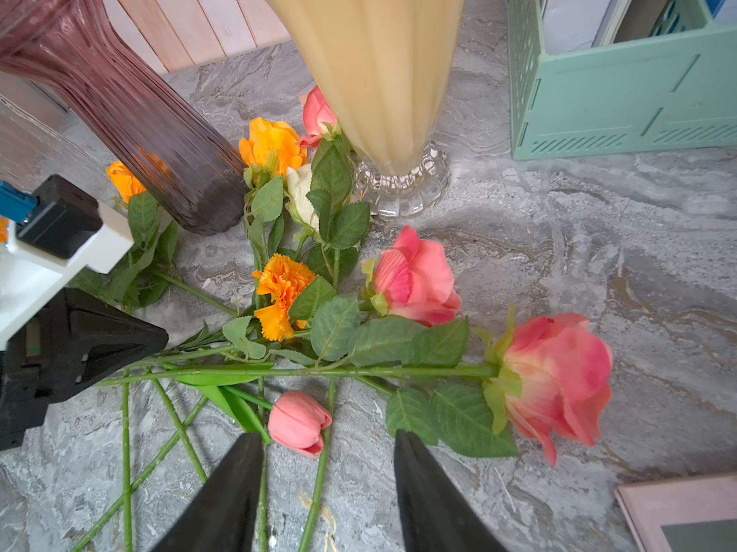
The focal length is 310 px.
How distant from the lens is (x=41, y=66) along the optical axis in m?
0.172

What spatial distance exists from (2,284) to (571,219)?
38.8 cm

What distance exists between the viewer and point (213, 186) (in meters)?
0.296

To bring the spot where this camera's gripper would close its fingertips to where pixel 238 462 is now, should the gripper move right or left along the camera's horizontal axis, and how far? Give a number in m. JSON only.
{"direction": "left", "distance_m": 0.019}

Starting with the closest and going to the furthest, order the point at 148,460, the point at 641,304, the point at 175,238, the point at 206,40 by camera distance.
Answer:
the point at 641,304 → the point at 148,460 → the point at 175,238 → the point at 206,40

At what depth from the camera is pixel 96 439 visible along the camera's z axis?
0.282 metres

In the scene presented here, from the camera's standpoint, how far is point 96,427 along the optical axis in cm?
28.8

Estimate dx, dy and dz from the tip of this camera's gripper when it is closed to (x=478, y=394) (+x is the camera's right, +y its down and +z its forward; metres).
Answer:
(0.071, 0.012, 0.087)

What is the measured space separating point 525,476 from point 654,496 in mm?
60

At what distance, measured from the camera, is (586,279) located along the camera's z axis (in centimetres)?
25.1

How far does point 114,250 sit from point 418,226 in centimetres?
23.7

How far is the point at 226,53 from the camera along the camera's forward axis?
1.695 feet

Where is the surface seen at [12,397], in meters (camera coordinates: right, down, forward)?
(-0.196, 0.063, 0.147)

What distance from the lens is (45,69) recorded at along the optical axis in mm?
175

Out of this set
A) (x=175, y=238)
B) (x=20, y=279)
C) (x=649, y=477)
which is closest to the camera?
(x=20, y=279)

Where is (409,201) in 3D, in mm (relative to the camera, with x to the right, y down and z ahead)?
(36, -65, 295)

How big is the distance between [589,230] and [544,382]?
153mm

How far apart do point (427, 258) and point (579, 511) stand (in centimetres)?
16.7

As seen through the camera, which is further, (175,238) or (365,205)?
(175,238)

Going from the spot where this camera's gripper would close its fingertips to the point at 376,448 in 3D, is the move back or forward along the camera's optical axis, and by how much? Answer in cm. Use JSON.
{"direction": "forward", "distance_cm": 14.0}

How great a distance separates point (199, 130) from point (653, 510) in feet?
1.328

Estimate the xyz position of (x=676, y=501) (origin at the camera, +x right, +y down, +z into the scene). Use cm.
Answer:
(16.1, 11.1, 18.7)

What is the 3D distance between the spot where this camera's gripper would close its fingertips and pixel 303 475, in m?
0.176

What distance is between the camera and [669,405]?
215 mm

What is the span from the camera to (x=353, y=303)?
0.207 metres

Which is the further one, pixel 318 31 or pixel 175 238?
pixel 175 238

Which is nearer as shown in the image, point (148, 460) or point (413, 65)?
point (413, 65)
